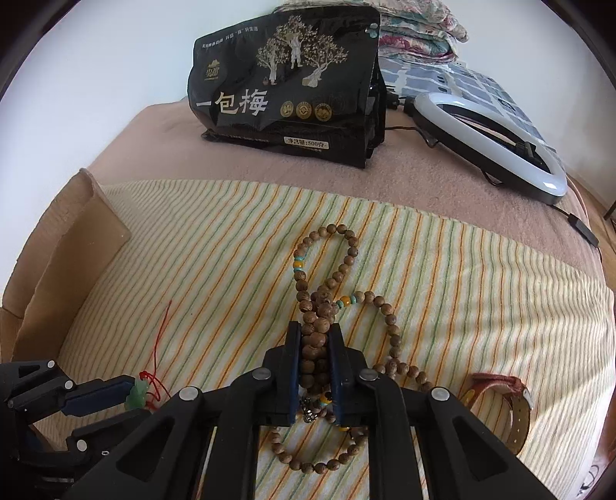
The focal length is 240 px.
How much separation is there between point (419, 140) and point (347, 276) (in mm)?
198

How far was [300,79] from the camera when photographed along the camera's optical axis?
0.523 ft

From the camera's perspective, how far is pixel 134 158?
0.928ft

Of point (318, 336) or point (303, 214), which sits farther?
point (303, 214)

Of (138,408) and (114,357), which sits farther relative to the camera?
(114,357)

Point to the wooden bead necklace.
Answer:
(327, 285)

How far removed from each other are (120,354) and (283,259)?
0.477 feet

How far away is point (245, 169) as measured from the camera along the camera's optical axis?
0.705 feet

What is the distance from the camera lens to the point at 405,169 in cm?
19.7

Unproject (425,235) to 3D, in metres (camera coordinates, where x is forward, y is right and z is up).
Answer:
(0.151, 0.081, 0.022)

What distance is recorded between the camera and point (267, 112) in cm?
19.5

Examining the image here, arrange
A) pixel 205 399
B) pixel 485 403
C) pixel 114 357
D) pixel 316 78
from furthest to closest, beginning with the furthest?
pixel 316 78 > pixel 114 357 > pixel 485 403 > pixel 205 399

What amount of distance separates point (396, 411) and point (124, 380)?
0.137 m

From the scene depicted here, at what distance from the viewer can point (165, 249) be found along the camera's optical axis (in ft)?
0.556

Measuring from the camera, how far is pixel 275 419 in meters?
0.063

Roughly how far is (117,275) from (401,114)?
384 mm

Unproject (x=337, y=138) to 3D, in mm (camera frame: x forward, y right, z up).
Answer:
(181, 24, 111)

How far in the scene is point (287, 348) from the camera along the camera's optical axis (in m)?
0.095
